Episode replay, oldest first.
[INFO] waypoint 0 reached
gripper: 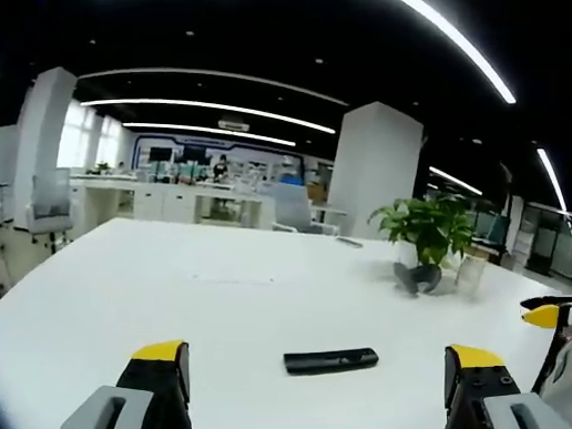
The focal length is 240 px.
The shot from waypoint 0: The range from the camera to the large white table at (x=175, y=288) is 46.5 cm.
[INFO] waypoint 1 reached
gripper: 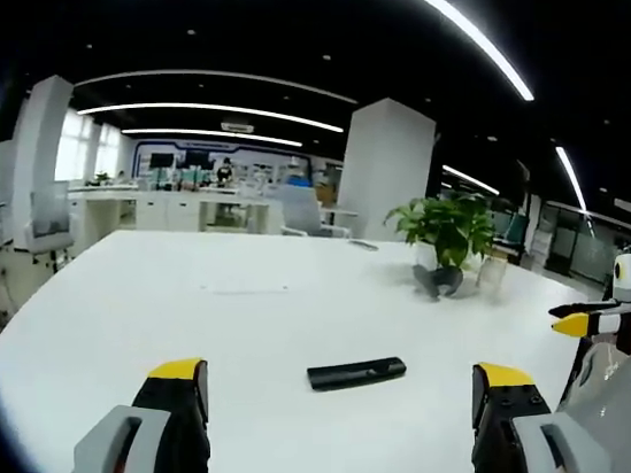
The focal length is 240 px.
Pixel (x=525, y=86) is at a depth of 116.4 cm.
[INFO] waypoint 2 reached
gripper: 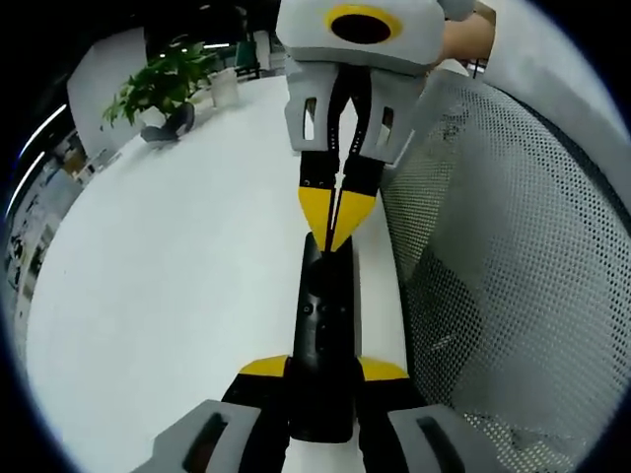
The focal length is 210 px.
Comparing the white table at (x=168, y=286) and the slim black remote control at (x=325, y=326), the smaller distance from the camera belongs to the slim black remote control.
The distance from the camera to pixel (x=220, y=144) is 32.6 cm.
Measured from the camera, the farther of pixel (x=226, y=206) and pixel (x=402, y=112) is pixel (x=226, y=206).
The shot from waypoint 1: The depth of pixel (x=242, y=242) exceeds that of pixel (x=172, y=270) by 39.0 cm.
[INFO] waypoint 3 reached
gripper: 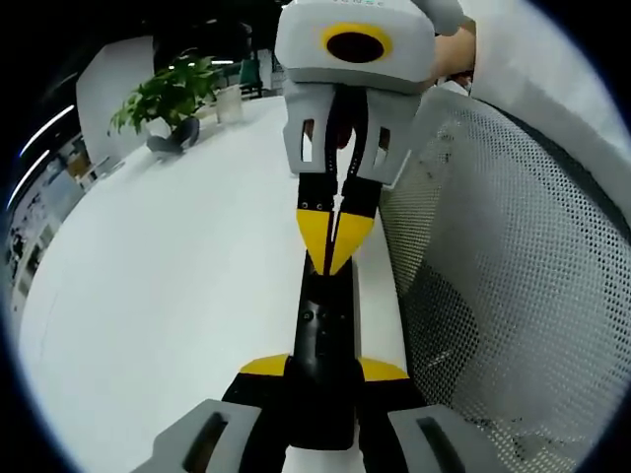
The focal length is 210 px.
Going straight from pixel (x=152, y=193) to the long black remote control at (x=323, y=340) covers 41.1 cm.
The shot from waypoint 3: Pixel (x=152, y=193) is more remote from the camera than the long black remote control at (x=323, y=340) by 16.7 cm.
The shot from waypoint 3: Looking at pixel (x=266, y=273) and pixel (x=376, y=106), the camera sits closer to pixel (x=376, y=106).
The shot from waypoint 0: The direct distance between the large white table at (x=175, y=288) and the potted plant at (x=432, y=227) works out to 72.7 cm.
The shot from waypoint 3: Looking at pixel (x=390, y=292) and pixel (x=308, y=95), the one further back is pixel (x=390, y=292).
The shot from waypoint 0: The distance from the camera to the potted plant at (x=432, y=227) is 61.9 cm.
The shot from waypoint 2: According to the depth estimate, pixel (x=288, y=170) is 25.2 cm from the camera.
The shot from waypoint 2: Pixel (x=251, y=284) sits 16.2 cm from the camera.
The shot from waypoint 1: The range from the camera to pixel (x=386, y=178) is 274.1 cm.
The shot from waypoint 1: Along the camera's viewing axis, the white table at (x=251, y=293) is 54.0 cm out.
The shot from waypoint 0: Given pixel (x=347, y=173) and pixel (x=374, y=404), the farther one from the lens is pixel (x=347, y=173).
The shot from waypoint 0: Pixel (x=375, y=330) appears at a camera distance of 40.4 cm.
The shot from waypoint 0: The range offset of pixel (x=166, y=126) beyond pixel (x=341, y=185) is 88.9 cm.
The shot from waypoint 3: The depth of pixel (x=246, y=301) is 15.8 cm.
